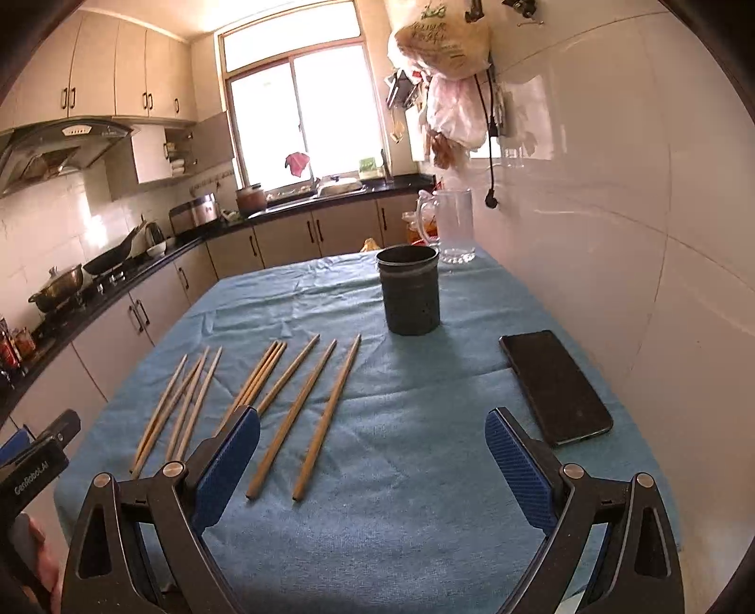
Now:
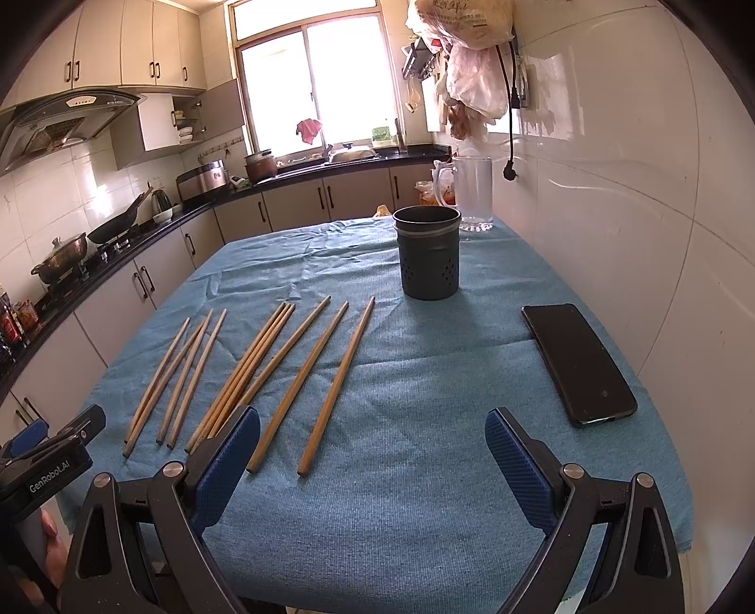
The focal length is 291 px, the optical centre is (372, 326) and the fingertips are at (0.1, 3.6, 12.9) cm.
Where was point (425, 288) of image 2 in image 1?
[408, 325]
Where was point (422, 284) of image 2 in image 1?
[404, 320]
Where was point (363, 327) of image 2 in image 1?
[351, 363]
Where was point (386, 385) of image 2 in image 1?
[372, 417]
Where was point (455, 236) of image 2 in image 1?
[434, 274]
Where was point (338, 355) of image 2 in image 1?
[327, 390]
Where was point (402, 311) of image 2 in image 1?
[386, 346]
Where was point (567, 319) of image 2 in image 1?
[544, 345]
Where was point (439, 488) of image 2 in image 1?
[420, 508]
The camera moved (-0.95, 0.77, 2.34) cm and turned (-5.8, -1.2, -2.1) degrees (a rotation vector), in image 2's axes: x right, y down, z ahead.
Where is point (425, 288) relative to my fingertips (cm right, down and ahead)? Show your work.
In image 1: (408, 325)
Lens distortion: too large to triangulate
Depth by eye ≈ 34.1 cm
Right of the camera ≈ 6.4 cm
Down from the camera ≈ -4.6 cm
From the fingertips = (right, down, depth) − fingertips = (6.4, -4.6, 34.1) − (0.1, 3.6, 12.9) = (6.3, -8.2, 21.2) cm
Would the fingertips close on that exact spot? no
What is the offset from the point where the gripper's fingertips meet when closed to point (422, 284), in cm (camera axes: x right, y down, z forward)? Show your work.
In image 1: (404, 320)
Lens distortion: small
With the camera's turn undone = (404, 320) rotated by (5.8, 1.2, 2.1) degrees = (411, 292)
Shift in x = 411 − 422 = -11 px
Pixels from centre = 411 − 372 = 39 px
Depth = (focal length × move right − pixels from centre × move ahead) ÷ shift = (291 × (-0.95) − 39 × 2.34) ÷ (-11) = (-276.45 − 91.26) ÷ (-11) = -367.71 ÷ (-11) = 33.4 cm
Right of the camera ≈ 5.9 cm
Down from the camera ≈ -5.0 cm
From the fingertips = (right, down, depth) − fingertips = (5.9, -5.0, 33.4) − (0.1, 3.6, 12.9) = (5.8, -8.6, 20.5) cm
Would the fingertips close on that exact spot? no
